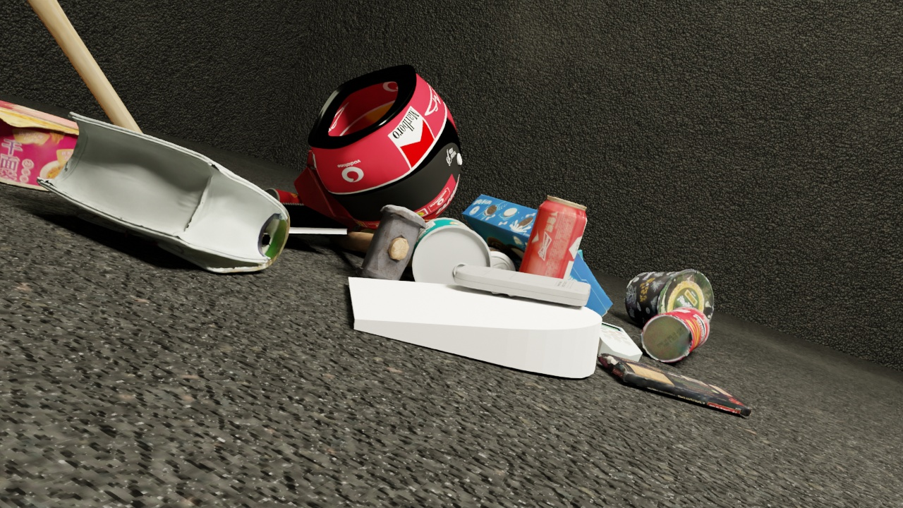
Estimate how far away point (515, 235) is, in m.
1.042
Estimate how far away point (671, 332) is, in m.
0.948
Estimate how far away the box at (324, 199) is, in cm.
117.3
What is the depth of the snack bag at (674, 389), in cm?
70.9
